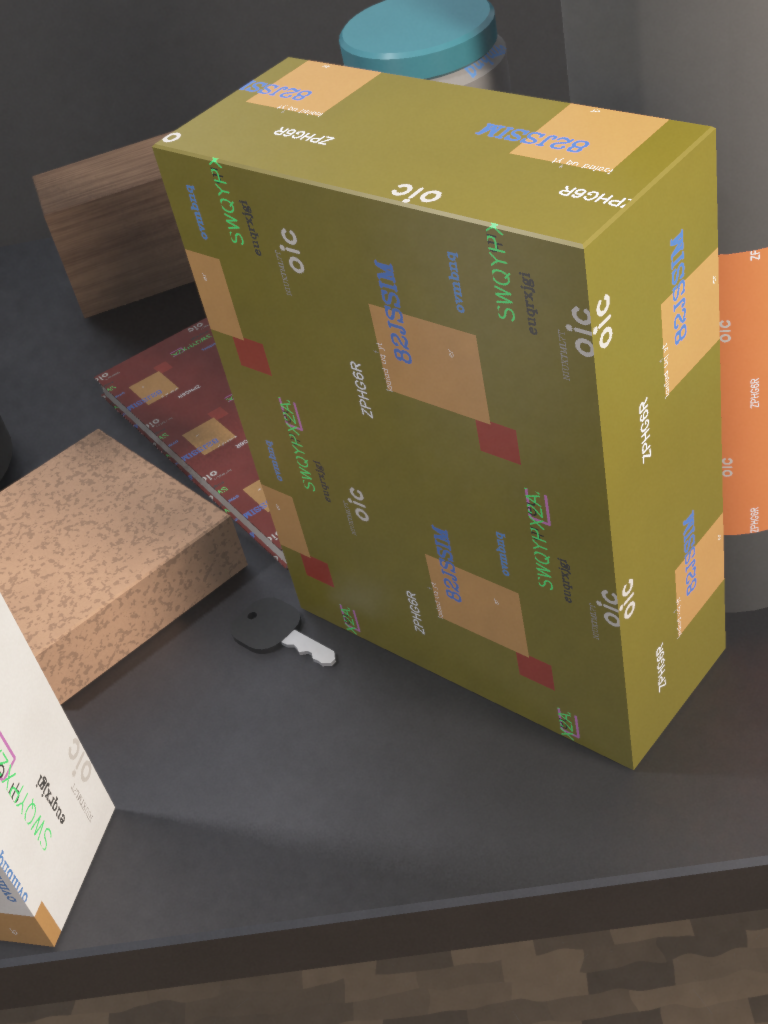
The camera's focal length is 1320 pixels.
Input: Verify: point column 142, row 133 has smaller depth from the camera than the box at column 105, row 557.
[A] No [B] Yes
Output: [A] No
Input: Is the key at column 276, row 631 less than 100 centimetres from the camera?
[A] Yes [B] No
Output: [A] Yes
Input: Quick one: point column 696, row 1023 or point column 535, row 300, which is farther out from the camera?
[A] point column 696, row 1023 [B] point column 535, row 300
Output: [A] point column 696, row 1023
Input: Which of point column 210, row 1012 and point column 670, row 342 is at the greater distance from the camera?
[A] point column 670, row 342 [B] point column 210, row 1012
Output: [B] point column 210, row 1012
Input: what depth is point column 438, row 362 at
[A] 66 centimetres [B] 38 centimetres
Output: [B] 38 centimetres
